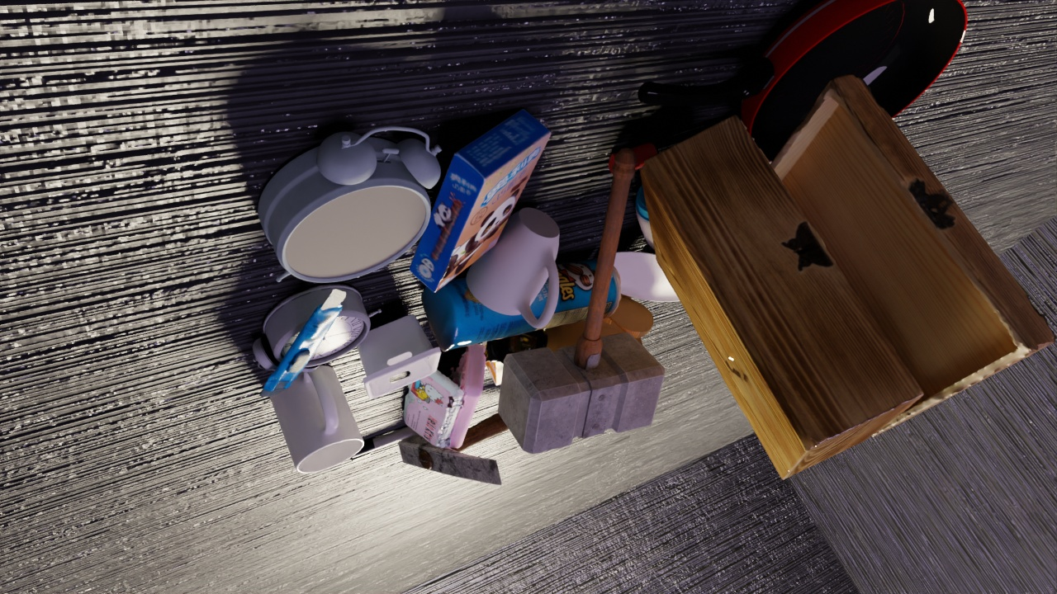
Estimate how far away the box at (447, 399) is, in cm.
98.4
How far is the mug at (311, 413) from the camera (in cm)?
79.8
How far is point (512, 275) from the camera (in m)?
0.686
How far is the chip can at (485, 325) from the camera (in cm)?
82.8
